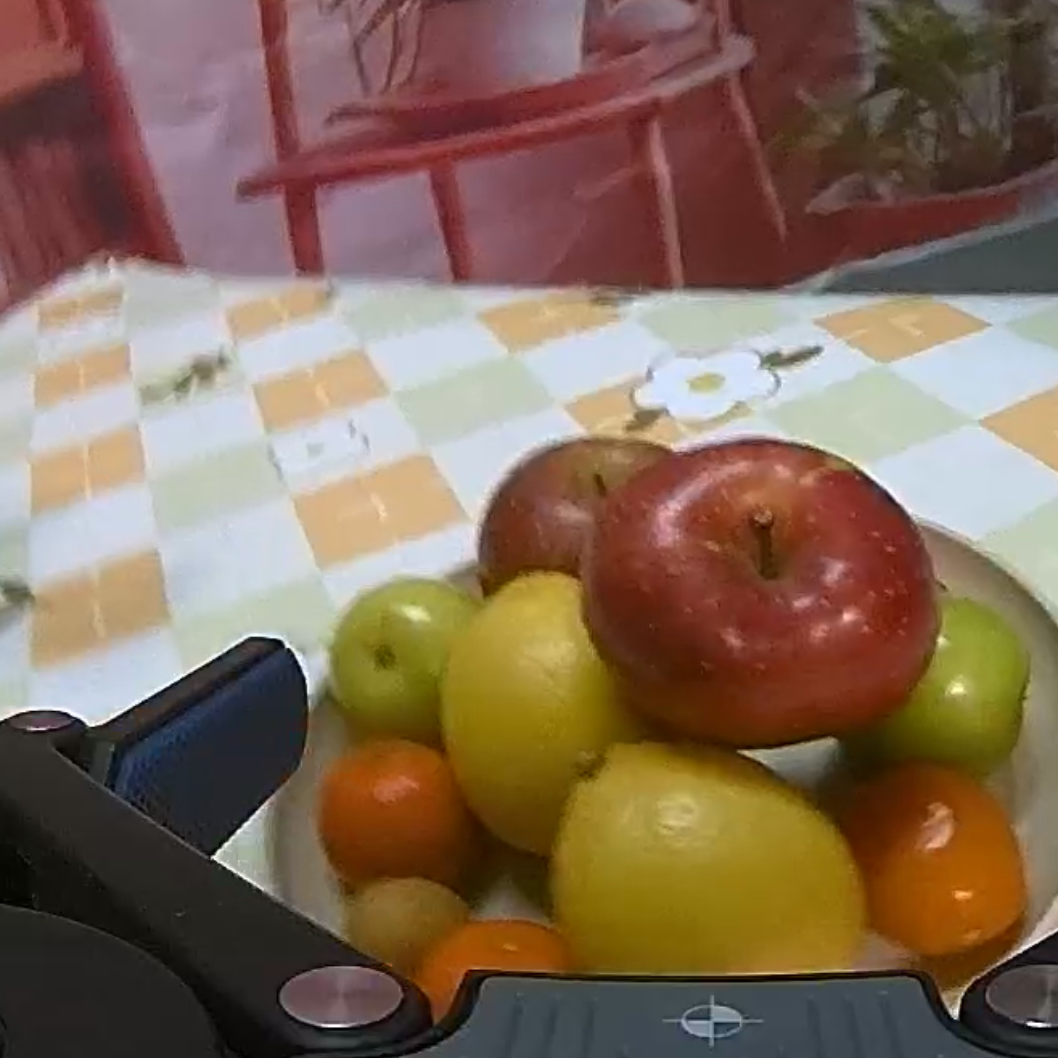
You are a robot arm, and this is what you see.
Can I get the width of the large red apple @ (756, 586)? around 6.5cm
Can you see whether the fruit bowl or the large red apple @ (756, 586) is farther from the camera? the fruit bowl
